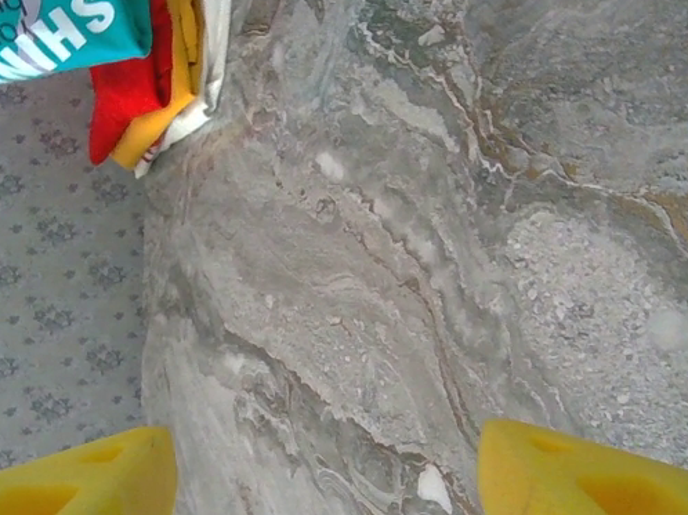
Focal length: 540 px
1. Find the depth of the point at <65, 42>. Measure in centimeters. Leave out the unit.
39.7
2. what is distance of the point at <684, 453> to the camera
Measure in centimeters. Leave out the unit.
15.8
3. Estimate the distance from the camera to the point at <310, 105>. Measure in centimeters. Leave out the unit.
33.5
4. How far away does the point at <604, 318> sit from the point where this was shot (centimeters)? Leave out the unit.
17.8
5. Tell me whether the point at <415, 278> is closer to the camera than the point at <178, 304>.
yes
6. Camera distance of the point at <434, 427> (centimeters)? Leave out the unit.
24.1
